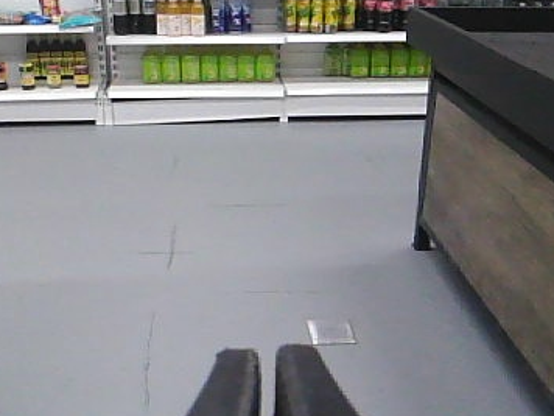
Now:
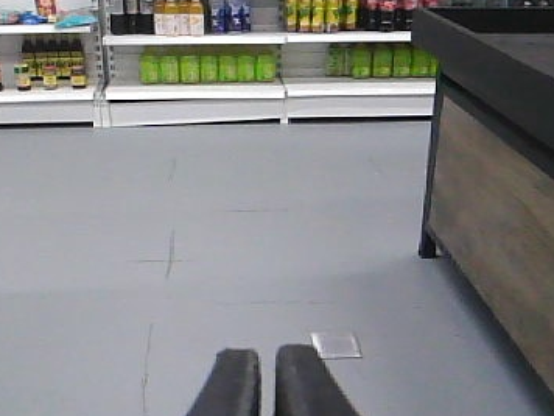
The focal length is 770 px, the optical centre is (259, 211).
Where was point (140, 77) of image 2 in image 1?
[142, 76]
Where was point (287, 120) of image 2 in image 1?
[286, 119]
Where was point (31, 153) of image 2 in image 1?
[36, 150]
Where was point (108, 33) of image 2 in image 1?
[111, 33]
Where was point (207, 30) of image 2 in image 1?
[208, 30]
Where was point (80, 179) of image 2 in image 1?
[83, 175]
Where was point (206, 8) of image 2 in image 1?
[207, 9]
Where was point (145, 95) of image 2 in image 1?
[147, 94]
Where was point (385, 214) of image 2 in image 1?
[381, 209]
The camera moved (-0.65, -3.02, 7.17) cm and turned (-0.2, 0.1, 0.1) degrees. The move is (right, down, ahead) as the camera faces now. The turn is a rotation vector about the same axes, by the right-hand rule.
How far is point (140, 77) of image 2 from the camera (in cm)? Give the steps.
Match in image 1: (142, 76)
Lens distortion: small
With the camera's turn undone = (142, 76) rotated by (0.2, -0.1, -0.1) degrees = (140, 73)
Disparity in y = 73 - 77 = -4 px, too small to triangulate
Depth ~ 406.0 cm
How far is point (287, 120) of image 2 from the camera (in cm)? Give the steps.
Match in image 1: (286, 119)
Lens distortion: small
With the camera's turn undone = (286, 119) rotated by (0.2, -0.1, -0.1) degrees = (285, 116)
Disparity in y = 116 - 120 = -4 px, too small to triangulate
Depth ~ 396.7 cm
